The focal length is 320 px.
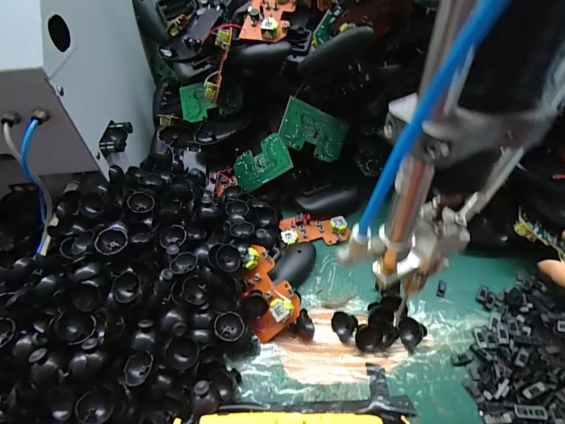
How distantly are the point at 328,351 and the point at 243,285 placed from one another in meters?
0.106

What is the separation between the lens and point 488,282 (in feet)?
1.166

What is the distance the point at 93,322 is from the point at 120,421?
3.36 inches

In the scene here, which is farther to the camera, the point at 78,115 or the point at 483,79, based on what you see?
the point at 78,115

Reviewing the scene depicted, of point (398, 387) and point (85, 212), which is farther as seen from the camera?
point (85, 212)

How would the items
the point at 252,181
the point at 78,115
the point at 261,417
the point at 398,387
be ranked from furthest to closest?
the point at 252,181 → the point at 78,115 → the point at 398,387 → the point at 261,417

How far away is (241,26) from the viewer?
0.396 metres

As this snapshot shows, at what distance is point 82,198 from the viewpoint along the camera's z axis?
0.344 meters

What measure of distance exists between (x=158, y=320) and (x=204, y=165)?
0.854 ft

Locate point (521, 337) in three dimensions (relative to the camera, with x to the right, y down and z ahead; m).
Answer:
(0.221, 0.116, 0.306)

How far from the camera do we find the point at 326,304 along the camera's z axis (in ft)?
1.137

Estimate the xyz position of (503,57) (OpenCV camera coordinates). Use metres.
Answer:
(0.070, -0.050, 0.105)

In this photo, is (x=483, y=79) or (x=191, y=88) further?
(x=191, y=88)

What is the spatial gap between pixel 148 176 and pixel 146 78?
0.244 metres

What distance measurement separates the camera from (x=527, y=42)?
0.102 metres

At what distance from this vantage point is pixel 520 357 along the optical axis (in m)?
0.290

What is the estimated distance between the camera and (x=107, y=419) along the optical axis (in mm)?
257

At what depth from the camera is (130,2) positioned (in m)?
0.495

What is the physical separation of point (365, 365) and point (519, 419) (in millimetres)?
121

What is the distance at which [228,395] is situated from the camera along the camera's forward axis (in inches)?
11.18

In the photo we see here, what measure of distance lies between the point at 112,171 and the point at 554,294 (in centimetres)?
51.2

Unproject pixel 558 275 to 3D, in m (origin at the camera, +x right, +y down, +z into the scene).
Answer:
(0.263, 0.061, 0.316)

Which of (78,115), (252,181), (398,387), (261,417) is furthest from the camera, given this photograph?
(252,181)
